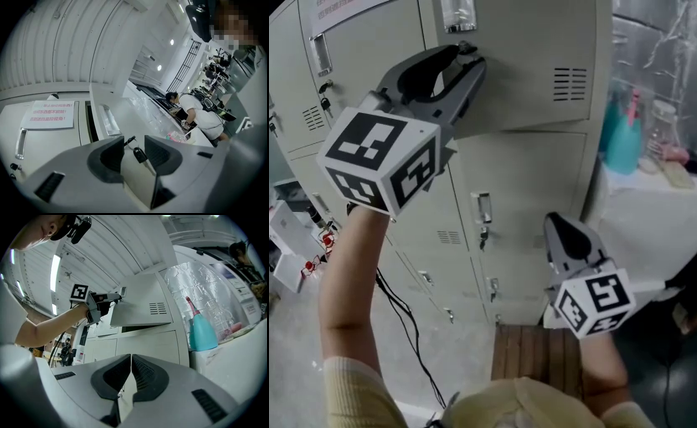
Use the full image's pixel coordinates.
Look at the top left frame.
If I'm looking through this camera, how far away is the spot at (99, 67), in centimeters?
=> approximately 103.5 cm
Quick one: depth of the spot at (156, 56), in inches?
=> approximately 151.9 in
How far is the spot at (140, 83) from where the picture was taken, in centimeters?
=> approximately 458.7 cm
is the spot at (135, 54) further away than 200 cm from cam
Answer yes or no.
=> no
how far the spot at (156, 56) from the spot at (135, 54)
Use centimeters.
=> approximately 428.0 cm
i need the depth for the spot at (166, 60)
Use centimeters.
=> approximately 451.6 cm
